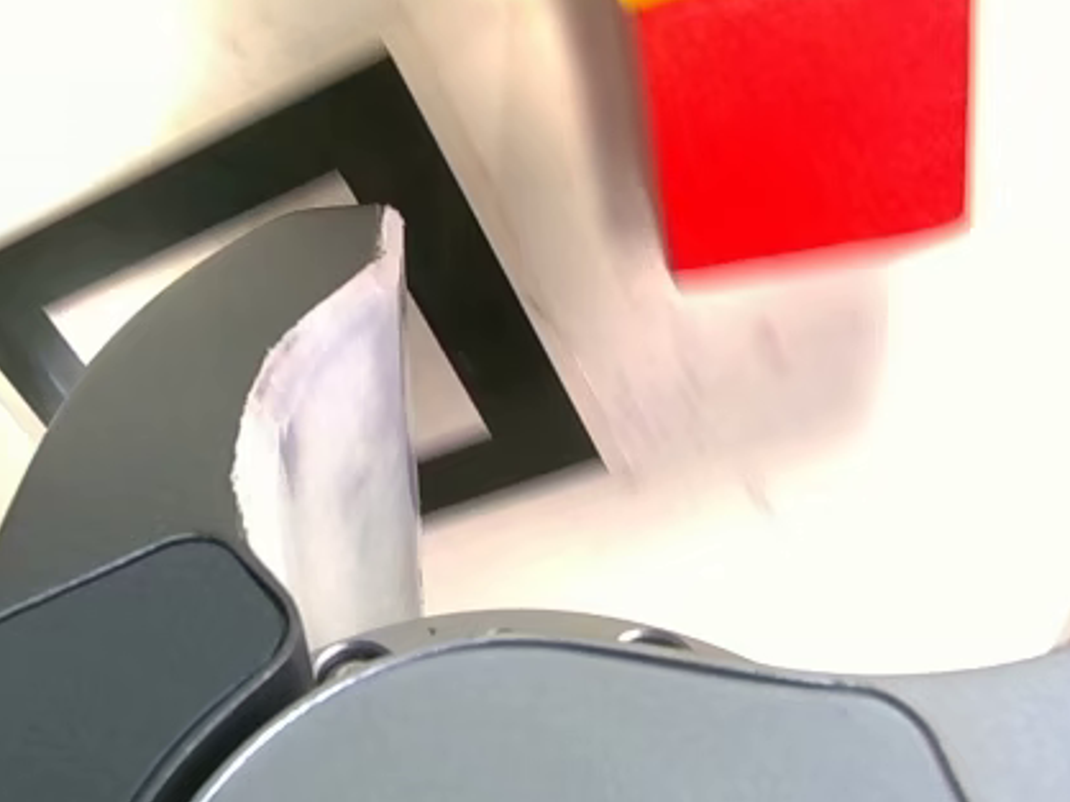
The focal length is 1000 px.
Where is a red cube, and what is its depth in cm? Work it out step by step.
Location: (810, 80)
Opposite edges: (648, 114), (968, 61)
Span in the image = √((968 - 648)² + (114 - 61)²) = 324 px
Real span ≈ 3.9 cm
Depth = focal length × real span / span in the image = 1000 × 3.9 / 324 = 12.0 cm
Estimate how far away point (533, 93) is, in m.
0.170
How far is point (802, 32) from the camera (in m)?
0.121
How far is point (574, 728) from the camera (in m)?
0.056
